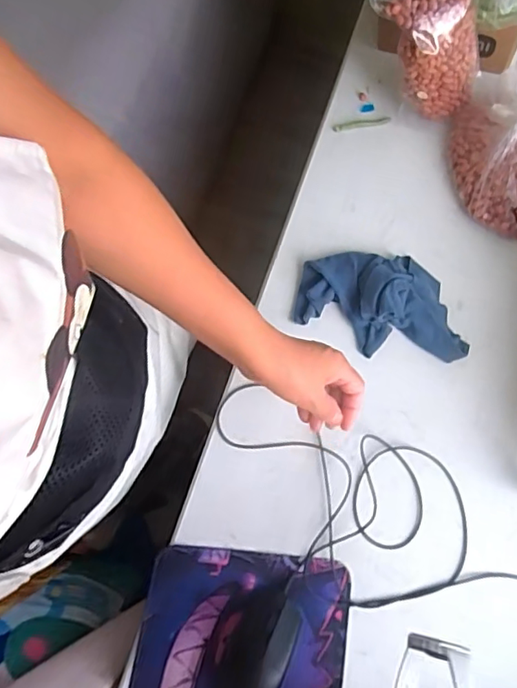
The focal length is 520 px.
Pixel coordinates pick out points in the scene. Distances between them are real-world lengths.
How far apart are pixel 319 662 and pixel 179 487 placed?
627 millimetres

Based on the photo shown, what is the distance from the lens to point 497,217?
0.609m

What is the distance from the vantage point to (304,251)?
0.677 metres

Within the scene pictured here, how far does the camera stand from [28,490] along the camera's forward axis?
38.7 centimetres

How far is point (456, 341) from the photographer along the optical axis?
609 mm

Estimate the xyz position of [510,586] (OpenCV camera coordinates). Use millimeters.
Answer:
(274, 248, 569)

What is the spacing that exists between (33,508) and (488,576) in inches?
17.52

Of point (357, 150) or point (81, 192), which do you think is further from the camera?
point (357, 150)

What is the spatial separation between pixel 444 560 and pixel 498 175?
0.452 metres

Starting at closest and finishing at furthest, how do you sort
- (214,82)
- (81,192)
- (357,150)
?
1. (81,192)
2. (357,150)
3. (214,82)

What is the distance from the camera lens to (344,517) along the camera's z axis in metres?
0.606

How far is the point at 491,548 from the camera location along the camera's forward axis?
0.575 metres

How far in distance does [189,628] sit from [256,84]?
1450 mm

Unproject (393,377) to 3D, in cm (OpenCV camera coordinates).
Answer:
(16.9, 3.5, 62.6)

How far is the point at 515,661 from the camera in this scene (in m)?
0.564

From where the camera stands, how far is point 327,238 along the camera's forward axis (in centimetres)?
68.0

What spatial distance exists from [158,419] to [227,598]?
200mm

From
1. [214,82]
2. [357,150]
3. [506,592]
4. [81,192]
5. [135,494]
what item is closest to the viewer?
[81,192]

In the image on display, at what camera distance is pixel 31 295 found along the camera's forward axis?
10.61 inches

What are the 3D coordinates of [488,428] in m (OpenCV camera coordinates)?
(0.274, 0.095, 0.597)

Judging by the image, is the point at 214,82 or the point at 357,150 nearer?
the point at 357,150

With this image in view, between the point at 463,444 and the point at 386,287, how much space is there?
20.1 centimetres
